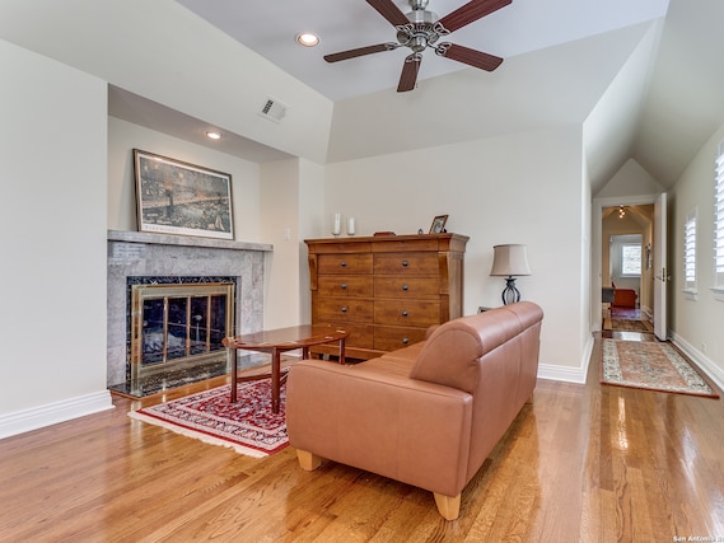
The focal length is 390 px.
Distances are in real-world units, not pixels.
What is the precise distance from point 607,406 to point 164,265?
3.85 m

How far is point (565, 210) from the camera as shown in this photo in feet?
11.6

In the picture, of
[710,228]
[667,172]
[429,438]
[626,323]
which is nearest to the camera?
[429,438]

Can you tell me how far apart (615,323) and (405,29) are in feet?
24.8

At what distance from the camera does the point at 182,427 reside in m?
2.44

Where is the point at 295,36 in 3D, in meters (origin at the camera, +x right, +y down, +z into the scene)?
(-0.49, -1.76, 2.96)

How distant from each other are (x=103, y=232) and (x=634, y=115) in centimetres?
533

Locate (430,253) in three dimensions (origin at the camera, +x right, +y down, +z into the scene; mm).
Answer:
(648, -166, 3663)

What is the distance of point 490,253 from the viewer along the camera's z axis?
12.7ft

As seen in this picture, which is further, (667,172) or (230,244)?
(667,172)

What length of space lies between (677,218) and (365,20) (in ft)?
17.3

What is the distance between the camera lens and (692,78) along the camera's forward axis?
3.27 m

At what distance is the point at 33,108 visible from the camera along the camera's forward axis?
2.49 metres

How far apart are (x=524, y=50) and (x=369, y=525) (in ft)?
11.1

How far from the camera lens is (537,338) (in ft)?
8.94

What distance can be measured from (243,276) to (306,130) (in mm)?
1744

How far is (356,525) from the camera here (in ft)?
4.95

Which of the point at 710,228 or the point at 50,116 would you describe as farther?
the point at 710,228

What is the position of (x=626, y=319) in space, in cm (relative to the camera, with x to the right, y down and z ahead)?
(574, 105, 832)

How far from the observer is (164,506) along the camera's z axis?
165 centimetres

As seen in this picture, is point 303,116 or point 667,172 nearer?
point 303,116

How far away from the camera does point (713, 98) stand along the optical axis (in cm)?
326

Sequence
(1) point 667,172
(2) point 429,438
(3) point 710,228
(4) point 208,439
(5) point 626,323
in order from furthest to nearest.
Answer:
1. (5) point 626,323
2. (1) point 667,172
3. (3) point 710,228
4. (4) point 208,439
5. (2) point 429,438
